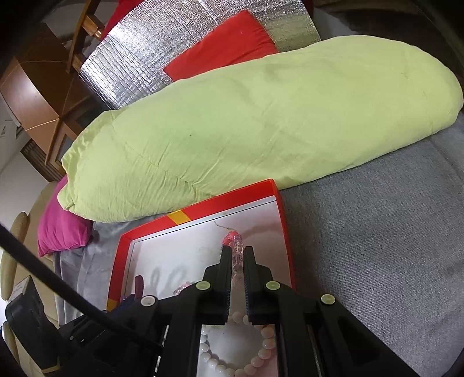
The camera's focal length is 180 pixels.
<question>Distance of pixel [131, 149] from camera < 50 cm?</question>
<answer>yes</answer>
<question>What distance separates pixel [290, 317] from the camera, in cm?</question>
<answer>Approximately 5.6 cm.</answer>
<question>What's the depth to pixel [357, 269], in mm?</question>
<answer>It's 108 mm away.</answer>
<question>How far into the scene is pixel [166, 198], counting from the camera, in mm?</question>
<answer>It's about 223 mm away.</answer>
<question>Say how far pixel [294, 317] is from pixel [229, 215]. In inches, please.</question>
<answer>Approximately 5.7 in.</answer>
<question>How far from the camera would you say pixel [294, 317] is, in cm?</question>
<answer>The depth is 5.6 cm.</answer>
